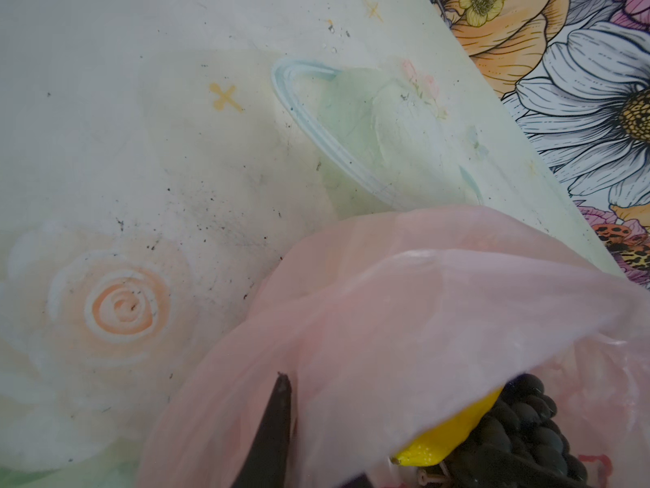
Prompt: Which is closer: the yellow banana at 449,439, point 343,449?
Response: Going with point 343,449.

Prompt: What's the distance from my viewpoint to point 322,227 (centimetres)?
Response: That's 20.1 centimetres.

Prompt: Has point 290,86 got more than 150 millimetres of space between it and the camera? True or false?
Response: true

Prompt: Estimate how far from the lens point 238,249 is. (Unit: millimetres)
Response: 163 millimetres or so.

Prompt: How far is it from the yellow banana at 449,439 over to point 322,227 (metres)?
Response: Estimated: 0.157 metres.

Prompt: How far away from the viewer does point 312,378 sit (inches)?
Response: It's 3.7 inches away.

